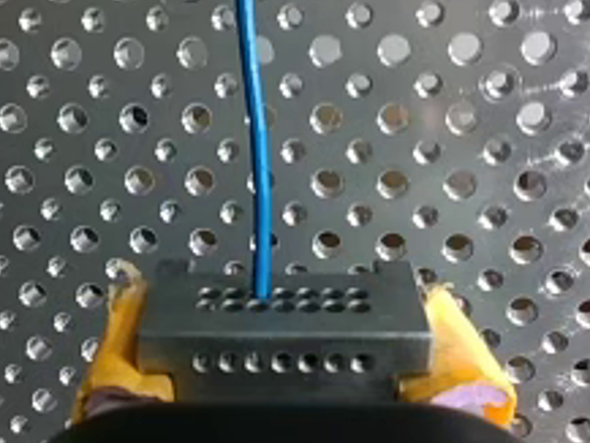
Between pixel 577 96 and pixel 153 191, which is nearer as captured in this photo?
pixel 577 96

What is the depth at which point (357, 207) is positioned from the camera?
0.844 ft

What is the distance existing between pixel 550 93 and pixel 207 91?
100 mm

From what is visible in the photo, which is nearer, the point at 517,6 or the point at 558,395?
the point at 517,6

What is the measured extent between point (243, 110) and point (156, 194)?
0.131ft

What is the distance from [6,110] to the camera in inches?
10.13

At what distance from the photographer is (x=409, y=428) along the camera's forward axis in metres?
0.085

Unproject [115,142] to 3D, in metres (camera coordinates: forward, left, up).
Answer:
(0.256, 0.057, 0.025)

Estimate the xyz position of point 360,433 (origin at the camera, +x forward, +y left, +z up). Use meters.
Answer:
(0.084, -0.007, -0.022)

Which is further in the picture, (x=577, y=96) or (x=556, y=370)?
(x=556, y=370)

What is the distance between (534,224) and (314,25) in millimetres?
89

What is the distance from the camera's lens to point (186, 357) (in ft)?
0.379

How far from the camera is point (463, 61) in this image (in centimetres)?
23.8

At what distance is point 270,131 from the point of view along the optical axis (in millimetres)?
249

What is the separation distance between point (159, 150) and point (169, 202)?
0.055 feet

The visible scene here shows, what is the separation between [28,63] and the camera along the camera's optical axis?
0.252 meters

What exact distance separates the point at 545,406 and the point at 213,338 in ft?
0.600

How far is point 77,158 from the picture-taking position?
0.851 ft

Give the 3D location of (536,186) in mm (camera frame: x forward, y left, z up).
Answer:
(247, -72, 11)

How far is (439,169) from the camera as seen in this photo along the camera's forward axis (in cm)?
24.7
